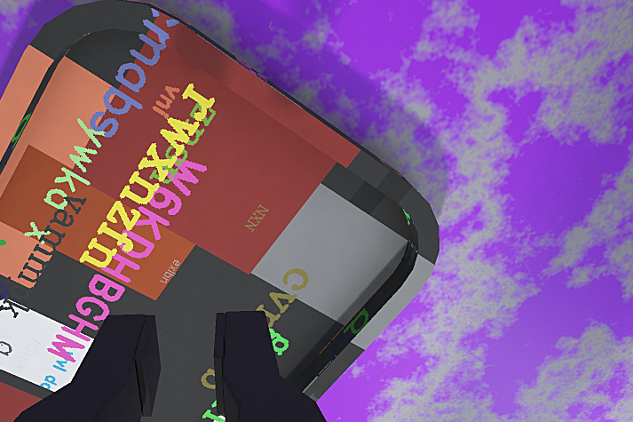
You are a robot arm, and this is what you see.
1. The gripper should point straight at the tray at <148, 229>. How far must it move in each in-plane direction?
left 1.7 cm / up 0.7 cm
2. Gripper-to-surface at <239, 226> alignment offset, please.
right 1.3 cm / up 0.8 cm
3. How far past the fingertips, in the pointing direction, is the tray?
5.0 cm
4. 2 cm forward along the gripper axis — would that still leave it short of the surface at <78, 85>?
yes
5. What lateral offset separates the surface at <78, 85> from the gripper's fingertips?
left 3.3 cm
